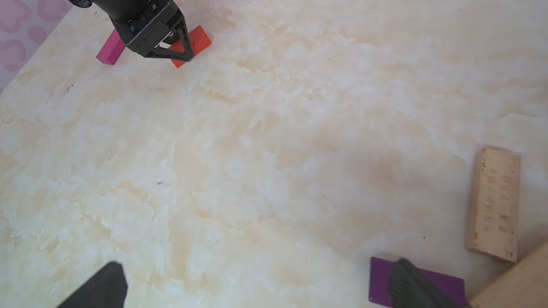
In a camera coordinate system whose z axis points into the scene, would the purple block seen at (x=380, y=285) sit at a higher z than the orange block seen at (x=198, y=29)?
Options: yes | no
no
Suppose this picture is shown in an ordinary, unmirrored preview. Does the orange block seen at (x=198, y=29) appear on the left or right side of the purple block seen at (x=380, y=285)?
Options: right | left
left
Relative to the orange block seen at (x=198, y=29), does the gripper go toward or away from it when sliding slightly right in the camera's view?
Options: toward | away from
away from
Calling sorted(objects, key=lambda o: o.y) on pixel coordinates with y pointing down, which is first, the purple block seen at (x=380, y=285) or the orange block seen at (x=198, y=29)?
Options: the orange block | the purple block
the orange block
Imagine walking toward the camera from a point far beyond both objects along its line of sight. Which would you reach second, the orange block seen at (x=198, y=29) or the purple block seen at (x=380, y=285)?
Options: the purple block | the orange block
the purple block
